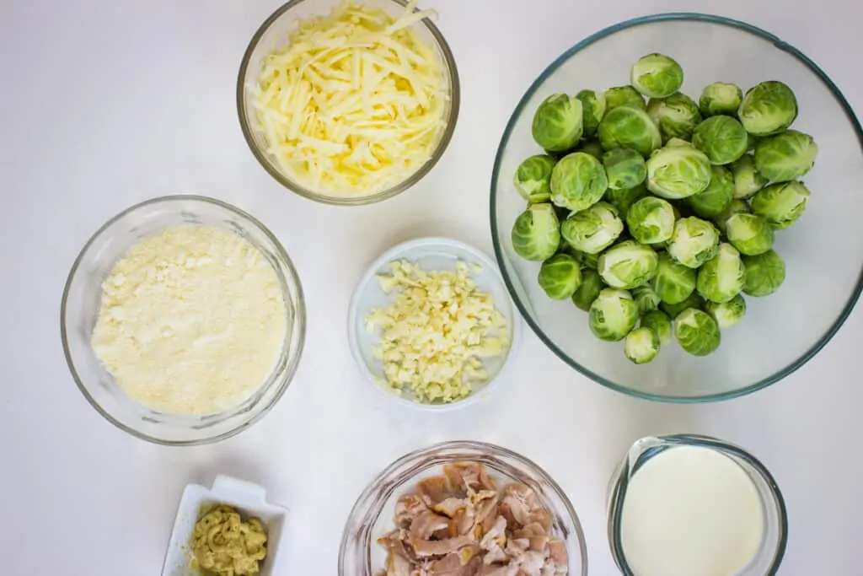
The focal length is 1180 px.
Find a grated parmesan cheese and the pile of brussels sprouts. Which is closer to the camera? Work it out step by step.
Grated parmesan cheese: at (190, 320), depth ≈ 64.1 cm
Pile of brussels sprouts: at (661, 204), depth ≈ 57.6 cm
Comparison: 57.6 < 64.1
Closer: pile of brussels sprouts
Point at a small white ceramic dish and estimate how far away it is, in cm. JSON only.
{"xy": [429, 261], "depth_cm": 67.3}
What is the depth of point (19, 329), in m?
0.683
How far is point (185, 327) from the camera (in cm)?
64.2
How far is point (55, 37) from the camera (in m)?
0.680
